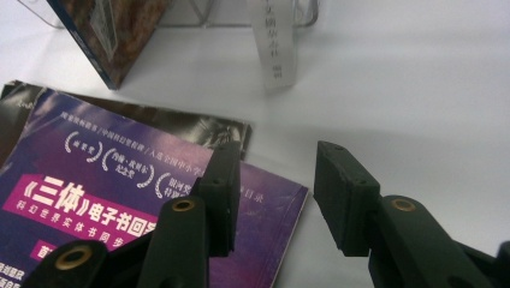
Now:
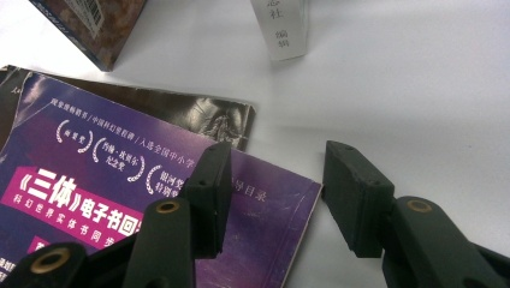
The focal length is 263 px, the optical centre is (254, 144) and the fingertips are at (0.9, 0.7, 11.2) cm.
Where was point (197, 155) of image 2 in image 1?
[204, 163]
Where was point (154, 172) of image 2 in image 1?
[163, 179]
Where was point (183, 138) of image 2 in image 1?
[190, 149]
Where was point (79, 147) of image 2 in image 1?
[88, 156]
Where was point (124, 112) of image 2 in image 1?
[134, 126]
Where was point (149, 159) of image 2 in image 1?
[159, 167]
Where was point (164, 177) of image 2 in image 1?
[172, 183]
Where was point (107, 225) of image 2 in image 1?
[116, 226]
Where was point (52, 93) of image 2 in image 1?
[63, 107]
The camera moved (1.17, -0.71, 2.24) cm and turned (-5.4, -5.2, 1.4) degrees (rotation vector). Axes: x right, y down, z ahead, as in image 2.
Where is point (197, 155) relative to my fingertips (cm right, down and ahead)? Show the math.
In image 1: (204, 163)
Lens distortion: small
Without the rotation = (204, 163) rotated by (5.4, 5.2, -1.4) degrees = (229, 139)
Disparity in x = 229 - 197 = 32 px
Pixels from centre = 229 - 254 = -25 px
Depth = (focal length * move right - pixels from centre * move ahead) / disparity = (263 * 1.17 - (-25) * 2.24) / 32 = (307.71 - (-56)) / 32 = 363.71 / 32 = 11.4 cm
Right of the camera = (x - centre x) * depth / focal length = (197 - 254) * 11.4 / 263 = -2.5 cm
Down from the camera = (y - centre y) * depth / focal length = (155 - 144) * 11.4 / 263 = 0.5 cm
From the fingertips = (right, down, depth) - fingertips = (-2.5, 0.5, 11.4) - (0.9, 0.7, 11.2) = (-3.4, -0.2, 0.2) cm
Between the fingers? maybe
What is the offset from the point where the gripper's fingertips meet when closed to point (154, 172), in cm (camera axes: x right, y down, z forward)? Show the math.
In image 1: (163, 179)
Lens distortion: small
Without the rotation = (163, 179) rotated by (5.4, 5.2, -1.4) degrees = (190, 155)
Disparity in x = 190 - 154 = 36 px
Pixels from centre = 190 - 254 = -64 px
Depth = (focal length * move right - pixels from centre * move ahead) / disparity = (263 * 1.17 - (-64) * 2.24) / 36 = (307.71 - (-143.36)) / 36 = 451.07 / 36 = 12.5 cm
Right of the camera = (x - centre x) * depth / focal length = (154 - 254) * 12.5 / 263 = -4.8 cm
Down from the camera = (y - centre y) * depth / focal length = (172 - 144) * 12.5 / 263 = 1.3 cm
From the fingertips = (right, down, depth) - fingertips = (-4.8, 1.3, 12.5) - (0.9, 0.7, 11.2) = (-5.7, 0.6, 1.3) cm
Between the fingers? no
